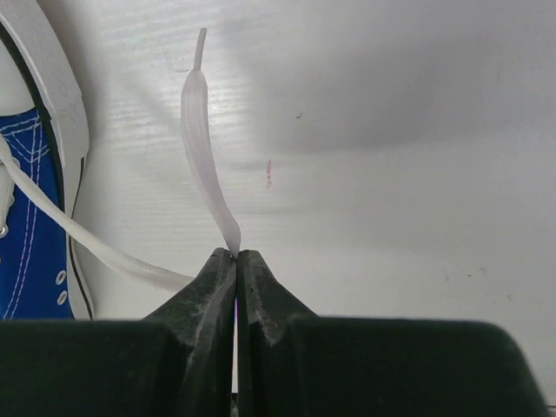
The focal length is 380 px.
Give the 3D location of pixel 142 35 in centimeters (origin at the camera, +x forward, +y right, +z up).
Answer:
(16.3, -6.1, 7.8)

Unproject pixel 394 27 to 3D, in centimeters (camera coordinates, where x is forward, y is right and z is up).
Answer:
(15.8, 4.8, 7.5)

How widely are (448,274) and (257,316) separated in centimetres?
18.7

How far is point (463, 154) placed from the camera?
18.9 cm

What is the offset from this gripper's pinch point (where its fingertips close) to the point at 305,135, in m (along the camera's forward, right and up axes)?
(0.039, 0.030, 0.054)

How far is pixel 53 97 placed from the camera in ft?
0.503

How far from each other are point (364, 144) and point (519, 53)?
0.231 feet

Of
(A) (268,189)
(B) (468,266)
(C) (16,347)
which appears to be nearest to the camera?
(C) (16,347)

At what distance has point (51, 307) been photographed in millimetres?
211

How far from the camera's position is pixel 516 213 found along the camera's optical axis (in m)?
0.207

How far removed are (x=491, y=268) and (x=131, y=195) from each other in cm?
21.4

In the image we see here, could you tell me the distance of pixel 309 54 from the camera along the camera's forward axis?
0.166m

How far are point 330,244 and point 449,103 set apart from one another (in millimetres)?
97

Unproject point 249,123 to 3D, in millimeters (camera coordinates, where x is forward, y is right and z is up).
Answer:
(185, -14, 42)

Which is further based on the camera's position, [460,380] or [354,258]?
[354,258]

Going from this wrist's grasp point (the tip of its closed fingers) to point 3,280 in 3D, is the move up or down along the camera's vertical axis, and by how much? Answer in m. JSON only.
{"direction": "down", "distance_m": 0.021}

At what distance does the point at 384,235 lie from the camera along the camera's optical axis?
0.721ft

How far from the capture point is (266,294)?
95 millimetres

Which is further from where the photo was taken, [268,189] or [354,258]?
[354,258]

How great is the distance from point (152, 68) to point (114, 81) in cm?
2.1

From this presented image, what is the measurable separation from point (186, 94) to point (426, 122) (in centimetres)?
11.3

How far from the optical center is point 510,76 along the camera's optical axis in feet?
0.551

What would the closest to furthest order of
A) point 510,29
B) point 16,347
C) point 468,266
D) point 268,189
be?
point 16,347
point 510,29
point 268,189
point 468,266

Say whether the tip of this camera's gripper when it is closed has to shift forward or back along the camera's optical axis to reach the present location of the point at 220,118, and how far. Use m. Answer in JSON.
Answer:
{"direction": "forward", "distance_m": 0.036}

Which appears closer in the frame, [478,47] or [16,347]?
[16,347]

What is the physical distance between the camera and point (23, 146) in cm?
15.3

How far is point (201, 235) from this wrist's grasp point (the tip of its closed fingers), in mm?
85
